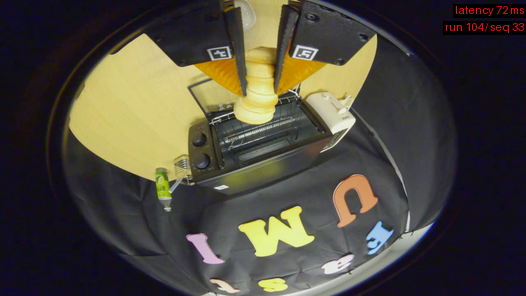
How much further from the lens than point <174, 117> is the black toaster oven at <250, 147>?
The extra depth of the black toaster oven at <250, 147> over point <174, 117> is 18.0 cm.
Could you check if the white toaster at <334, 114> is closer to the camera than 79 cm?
Yes
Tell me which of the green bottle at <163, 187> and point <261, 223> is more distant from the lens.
Looking at the green bottle at <163, 187> and point <261, 223>, the one further back is point <261, 223>.
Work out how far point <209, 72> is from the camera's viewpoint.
Measured from the camera, point <209, 72> is 8.4 cm away.
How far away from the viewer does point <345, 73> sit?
The distance between the lens and point <345, 73> is 31.6 cm.
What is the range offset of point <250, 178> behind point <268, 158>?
The offset in depth of point <250, 178> relative to point <268, 158> is 8.6 cm.
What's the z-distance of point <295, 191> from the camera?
Looking through the camera, point <295, 191> is about 62.4 cm away.
